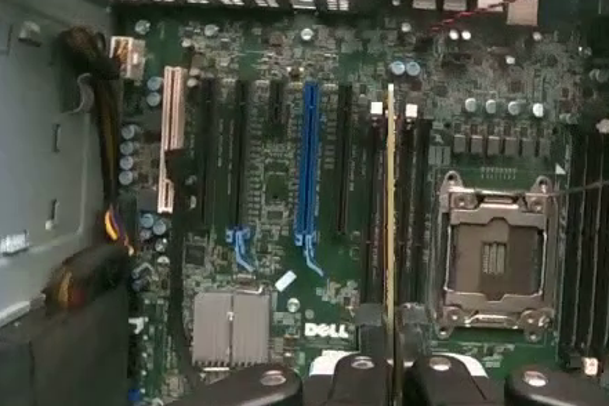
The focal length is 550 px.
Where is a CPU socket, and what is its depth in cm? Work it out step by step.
Position in the image: (493, 263)
Endpoints: (492, 327), (498, 191)
Apparent size = sqrt((498 - 492)^2 + (327 - 191)^2) = 136 px
Actual size ≈ 8.3 cm
Distance = focal length * actual size / apparent size = 550 * 8.3 / 136 = 33.6 cm
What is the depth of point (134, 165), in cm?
32.9
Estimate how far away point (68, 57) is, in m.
0.278
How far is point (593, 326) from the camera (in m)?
0.333
